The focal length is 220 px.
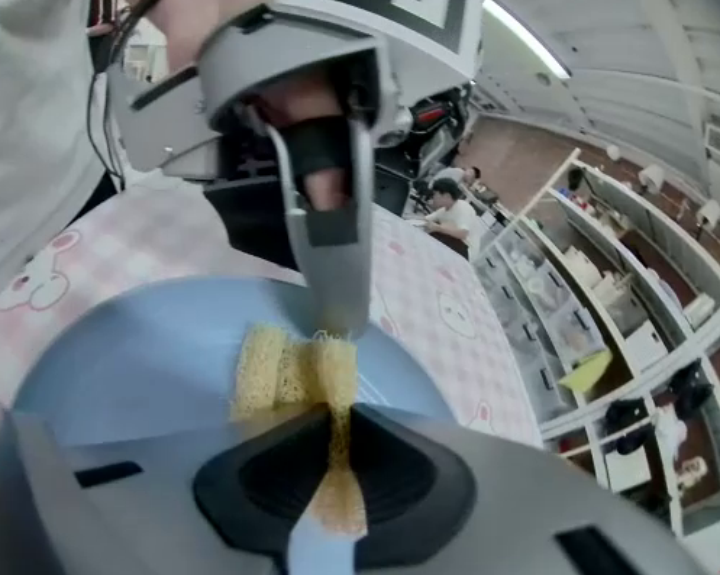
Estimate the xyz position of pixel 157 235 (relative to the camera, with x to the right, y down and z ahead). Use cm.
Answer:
(-18.7, -5.1, 15.3)

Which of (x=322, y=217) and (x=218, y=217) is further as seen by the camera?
(x=218, y=217)

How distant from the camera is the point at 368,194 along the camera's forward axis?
7.8cm

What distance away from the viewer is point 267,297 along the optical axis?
120mm

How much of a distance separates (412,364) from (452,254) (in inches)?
16.69

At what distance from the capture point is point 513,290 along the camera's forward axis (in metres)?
1.855

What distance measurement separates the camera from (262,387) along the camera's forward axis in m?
0.104

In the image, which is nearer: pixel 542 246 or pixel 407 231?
pixel 407 231

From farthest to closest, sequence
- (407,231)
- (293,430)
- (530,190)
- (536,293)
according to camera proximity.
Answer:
1. (530,190)
2. (536,293)
3. (407,231)
4. (293,430)

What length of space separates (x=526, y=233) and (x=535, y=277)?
1.900ft

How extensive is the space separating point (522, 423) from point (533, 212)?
10.357ft

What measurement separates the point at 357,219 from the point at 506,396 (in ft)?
1.070

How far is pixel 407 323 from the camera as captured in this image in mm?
249

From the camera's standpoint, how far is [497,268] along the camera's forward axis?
2.106 m

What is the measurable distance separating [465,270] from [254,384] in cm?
48.5

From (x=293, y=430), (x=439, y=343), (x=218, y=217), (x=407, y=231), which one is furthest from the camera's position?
(x=407, y=231)

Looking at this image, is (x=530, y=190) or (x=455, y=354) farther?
(x=530, y=190)

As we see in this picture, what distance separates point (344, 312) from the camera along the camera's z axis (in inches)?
4.18

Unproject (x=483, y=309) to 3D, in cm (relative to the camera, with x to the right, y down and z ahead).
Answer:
(23.6, 4.0, 39.0)

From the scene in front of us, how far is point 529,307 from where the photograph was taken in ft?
5.616

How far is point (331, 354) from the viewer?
105 mm

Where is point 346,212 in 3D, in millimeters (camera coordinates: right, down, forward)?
(-5, -28, 79)

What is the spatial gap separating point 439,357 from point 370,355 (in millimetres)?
143
